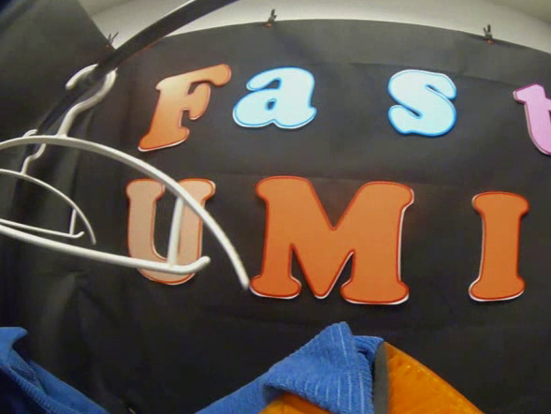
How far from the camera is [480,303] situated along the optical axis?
56.9 centimetres

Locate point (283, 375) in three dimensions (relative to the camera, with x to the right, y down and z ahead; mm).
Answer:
(-1, 75, 104)

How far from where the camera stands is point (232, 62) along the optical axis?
2.818ft

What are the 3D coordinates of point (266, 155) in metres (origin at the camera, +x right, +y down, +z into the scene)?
(-0.027, -0.147, 0.751)

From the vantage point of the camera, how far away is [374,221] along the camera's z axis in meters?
0.664

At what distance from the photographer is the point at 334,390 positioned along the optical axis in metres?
0.088

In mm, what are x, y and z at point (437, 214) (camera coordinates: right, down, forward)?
(381, 18, 637)

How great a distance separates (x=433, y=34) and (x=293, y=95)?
585 mm

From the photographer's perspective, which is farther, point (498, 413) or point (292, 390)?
point (498, 413)

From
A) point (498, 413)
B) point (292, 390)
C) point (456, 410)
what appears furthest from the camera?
point (498, 413)

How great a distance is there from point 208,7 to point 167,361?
3.151ft

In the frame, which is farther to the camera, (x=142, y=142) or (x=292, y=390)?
(x=142, y=142)

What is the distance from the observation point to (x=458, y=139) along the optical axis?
0.666m

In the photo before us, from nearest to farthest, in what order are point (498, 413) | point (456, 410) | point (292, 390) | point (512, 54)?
point (456, 410), point (292, 390), point (498, 413), point (512, 54)

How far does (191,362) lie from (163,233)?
424mm

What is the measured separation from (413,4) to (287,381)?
2.170 meters

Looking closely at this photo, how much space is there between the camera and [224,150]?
775 millimetres

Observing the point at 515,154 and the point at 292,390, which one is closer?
the point at 292,390

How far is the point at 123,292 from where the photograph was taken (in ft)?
2.785

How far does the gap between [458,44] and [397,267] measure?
2.917 feet

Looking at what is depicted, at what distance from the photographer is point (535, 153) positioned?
2.040ft

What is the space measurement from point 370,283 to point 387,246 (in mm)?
104

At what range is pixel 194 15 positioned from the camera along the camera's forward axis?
16.7cm
